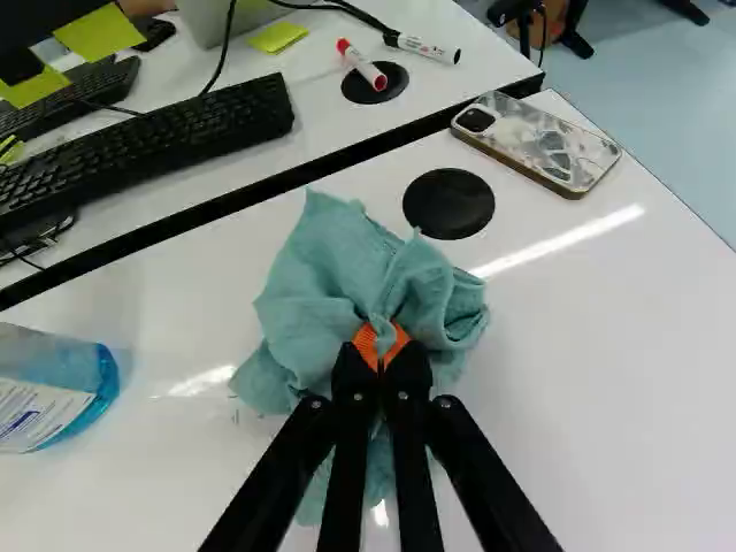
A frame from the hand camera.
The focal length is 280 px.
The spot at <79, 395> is 32 mm above the table.
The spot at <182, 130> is 32 mm above the table.
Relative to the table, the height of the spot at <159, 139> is 29 mm.
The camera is 223 mm above the table.
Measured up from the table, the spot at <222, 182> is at 0 mm.
